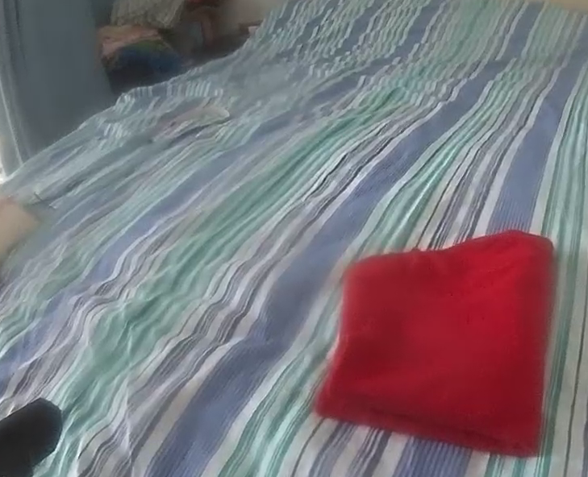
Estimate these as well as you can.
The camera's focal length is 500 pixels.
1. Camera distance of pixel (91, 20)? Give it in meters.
1.890 m.
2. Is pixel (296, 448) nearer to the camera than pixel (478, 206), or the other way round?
Pixel (296, 448).
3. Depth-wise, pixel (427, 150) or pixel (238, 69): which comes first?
Pixel (427, 150).
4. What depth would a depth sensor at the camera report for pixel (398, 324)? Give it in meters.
0.428 m.
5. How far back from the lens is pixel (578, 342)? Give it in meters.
0.399 m.
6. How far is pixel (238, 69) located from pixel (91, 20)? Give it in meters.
0.922 m.
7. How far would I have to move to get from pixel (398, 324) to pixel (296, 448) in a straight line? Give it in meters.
0.142 m.
